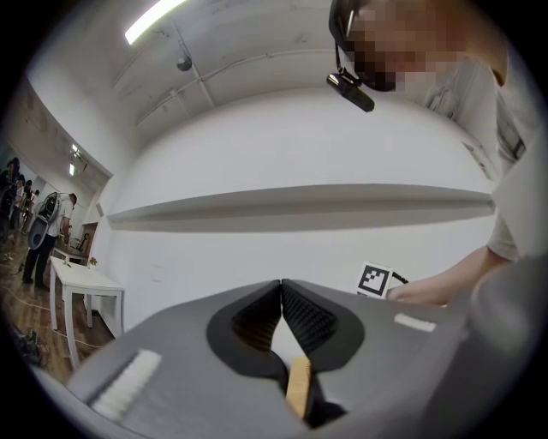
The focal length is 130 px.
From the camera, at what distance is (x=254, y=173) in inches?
24.68

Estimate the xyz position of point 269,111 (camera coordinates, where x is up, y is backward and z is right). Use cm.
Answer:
(95.3, -94.8, -6.1)

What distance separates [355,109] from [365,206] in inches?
35.30

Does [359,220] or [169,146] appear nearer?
[359,220]

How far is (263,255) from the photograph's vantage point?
61.6cm

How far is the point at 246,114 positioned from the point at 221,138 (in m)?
0.399

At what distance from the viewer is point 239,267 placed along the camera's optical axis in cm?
61.2

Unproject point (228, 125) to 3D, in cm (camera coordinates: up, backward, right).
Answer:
(82.4, -95.9, -42.4)

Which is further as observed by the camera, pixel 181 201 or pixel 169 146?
pixel 169 146

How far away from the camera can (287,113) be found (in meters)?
0.868

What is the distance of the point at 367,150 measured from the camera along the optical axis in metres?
0.573

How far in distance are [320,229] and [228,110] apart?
1.615 m

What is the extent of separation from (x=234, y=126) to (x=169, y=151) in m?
0.807

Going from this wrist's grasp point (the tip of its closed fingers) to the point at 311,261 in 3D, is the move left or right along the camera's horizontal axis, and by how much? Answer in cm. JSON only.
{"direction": "right", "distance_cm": 15.4}

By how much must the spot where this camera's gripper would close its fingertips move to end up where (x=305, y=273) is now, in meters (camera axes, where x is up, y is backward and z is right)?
(-0.197, -0.438, 0.123)

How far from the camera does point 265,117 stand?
0.890 metres

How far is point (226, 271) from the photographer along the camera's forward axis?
613 mm

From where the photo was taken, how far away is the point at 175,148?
1030mm

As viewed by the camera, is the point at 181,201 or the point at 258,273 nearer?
the point at 258,273

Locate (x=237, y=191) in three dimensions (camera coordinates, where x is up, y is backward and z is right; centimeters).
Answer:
(12.9, -59.8, -18.5)

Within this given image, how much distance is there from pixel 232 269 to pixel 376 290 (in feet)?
1.972

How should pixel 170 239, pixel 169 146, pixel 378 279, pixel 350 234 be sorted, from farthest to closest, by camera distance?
pixel 169 146, pixel 170 239, pixel 350 234, pixel 378 279

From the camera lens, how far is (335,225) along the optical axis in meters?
0.612

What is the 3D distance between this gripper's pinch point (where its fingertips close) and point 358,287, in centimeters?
22.9

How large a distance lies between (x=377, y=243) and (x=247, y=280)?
66.3cm

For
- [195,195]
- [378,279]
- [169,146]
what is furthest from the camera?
[169,146]

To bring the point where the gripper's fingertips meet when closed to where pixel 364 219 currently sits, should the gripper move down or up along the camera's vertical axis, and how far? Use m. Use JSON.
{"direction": "up", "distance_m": 0.050}
